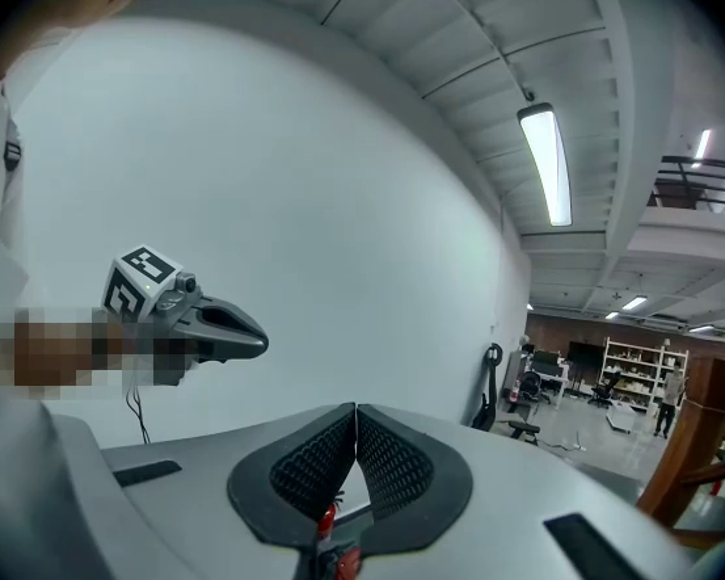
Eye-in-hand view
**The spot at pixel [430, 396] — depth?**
~102.0 cm

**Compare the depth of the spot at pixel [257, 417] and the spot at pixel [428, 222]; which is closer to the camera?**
the spot at pixel [257, 417]

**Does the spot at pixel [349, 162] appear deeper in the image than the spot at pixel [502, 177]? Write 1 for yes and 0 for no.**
0

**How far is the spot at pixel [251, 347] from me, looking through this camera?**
~18.9 cm

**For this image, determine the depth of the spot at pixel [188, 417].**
~36.5 cm

